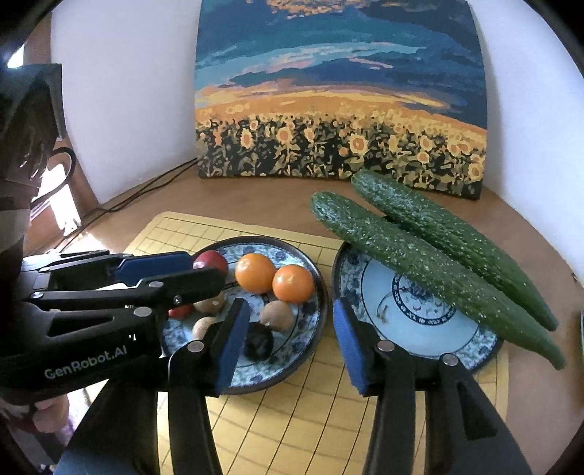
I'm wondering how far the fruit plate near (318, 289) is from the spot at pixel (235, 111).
Around 30.5 cm, point to point.
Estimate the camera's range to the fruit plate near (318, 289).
Its depth is about 17.6 cm.
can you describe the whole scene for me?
two dark-rimmed plates sit on a yellowish mat with a grid pattern, one holding round fruit or vegetables and the other with two long green cucumbers lying over it. a colorful painting of sunflowers under a blue and orange sky stands at the back. black gripper parts fill the left side and the bottom of the view.
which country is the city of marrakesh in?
marrakesh is in morocco.
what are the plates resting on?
they're on a pale yellow mat with a grid pattern, on top of a brown table.
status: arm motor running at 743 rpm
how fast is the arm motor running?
it's running at 743 rpm.
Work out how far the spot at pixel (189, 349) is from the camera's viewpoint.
Roughly 7.1 cm.
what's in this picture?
a black gripper reaches over a table with a plate of mixed round produce, and two long cucumbers lying across a second plate.
